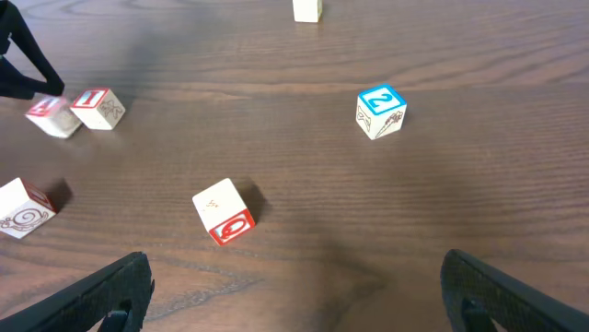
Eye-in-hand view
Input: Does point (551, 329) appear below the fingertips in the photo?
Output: yes
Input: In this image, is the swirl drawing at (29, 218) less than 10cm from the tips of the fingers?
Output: no
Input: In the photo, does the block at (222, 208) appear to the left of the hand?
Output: yes
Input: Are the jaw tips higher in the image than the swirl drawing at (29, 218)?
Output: no
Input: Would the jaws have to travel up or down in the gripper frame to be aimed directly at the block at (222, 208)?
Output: down
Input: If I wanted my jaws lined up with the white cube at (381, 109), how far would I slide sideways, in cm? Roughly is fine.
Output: right by 7cm
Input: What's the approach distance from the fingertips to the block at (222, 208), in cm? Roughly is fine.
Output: 10cm
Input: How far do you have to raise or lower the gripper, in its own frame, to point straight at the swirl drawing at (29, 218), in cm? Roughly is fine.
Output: down by 6cm
